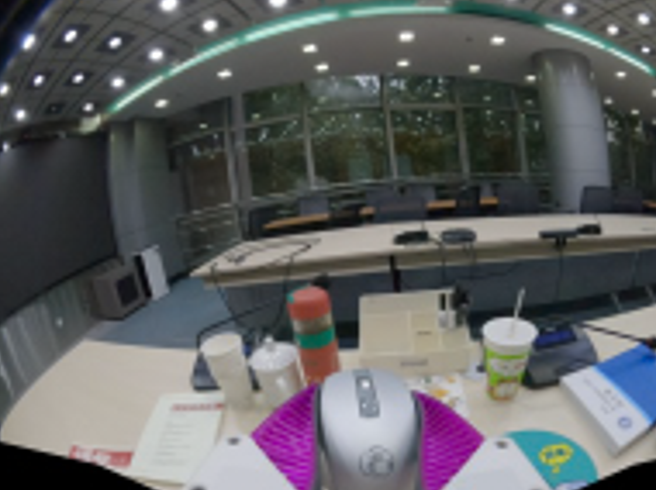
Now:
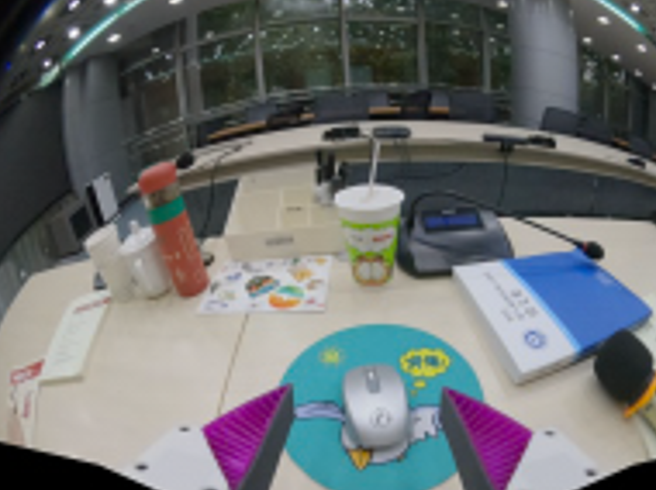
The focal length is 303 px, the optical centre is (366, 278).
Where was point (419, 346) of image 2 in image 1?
[550, 443]
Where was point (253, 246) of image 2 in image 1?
[388, 367]
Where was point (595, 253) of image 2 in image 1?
[655, 344]
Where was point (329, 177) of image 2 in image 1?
[457, 305]
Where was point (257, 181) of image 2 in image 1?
[380, 302]
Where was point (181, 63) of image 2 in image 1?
[230, 144]
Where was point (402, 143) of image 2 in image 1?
[469, 246]
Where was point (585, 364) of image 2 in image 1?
[654, 431]
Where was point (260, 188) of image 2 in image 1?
[384, 310]
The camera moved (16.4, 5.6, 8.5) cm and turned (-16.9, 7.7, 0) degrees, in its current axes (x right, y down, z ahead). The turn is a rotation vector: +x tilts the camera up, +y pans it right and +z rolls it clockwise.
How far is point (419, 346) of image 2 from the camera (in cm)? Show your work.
Match in image 1: (550, 443)
Lens distortion: too large to triangulate
Depth by eye: about 34.9 cm
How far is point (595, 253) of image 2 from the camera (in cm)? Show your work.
Match in image 1: (655, 344)
Lens distortion: too large to triangulate
Depth by eye: about 40.5 cm
